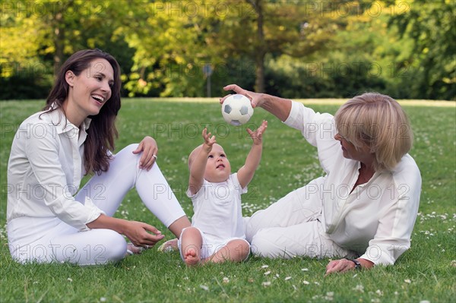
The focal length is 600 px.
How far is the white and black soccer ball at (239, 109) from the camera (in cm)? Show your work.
Edge pixels: (221, 109), (253, 109)
True span ≈ 27.3 cm
Span in the image = 253 - 221 = 32 px
Distance = focal length × true span / span in the image = 600 × 27.3 / 32 = 511.9 cm
